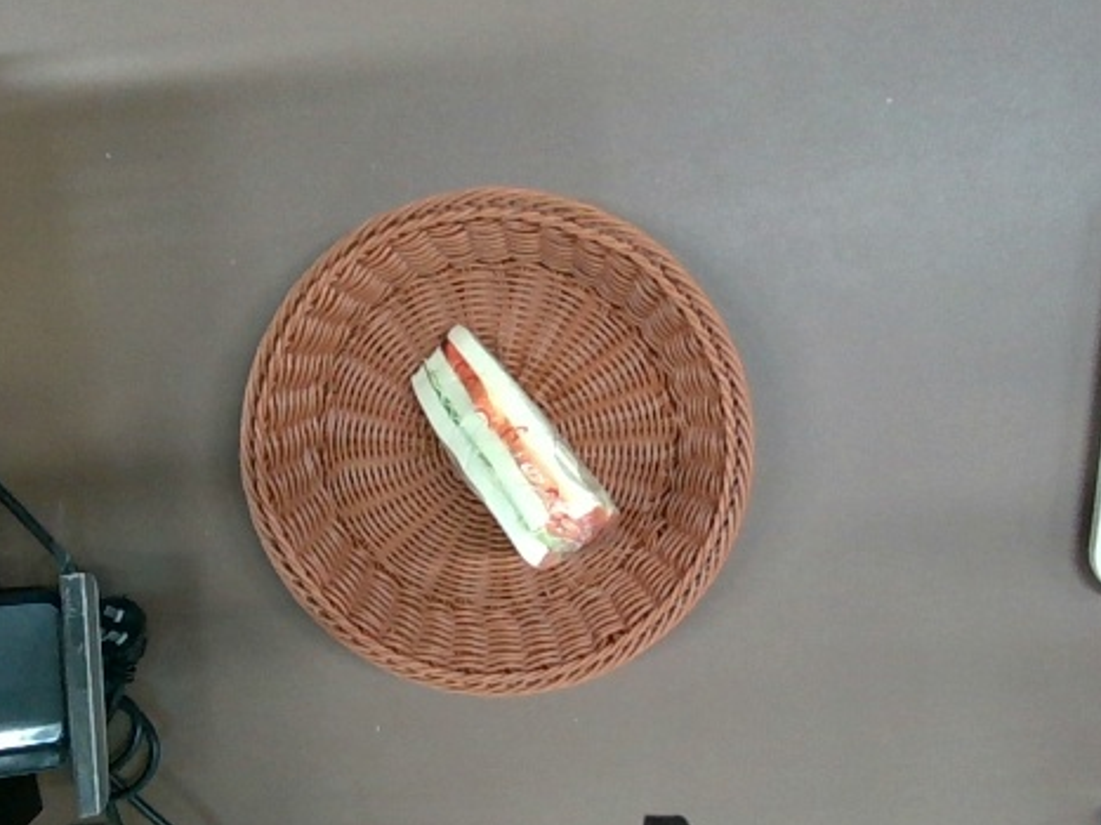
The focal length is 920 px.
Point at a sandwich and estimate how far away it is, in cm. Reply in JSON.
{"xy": [508, 451], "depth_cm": 47.9}
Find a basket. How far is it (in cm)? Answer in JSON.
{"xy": [314, 550], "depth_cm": 55.4}
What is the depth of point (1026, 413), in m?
0.57
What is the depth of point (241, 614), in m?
0.60
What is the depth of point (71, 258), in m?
0.56
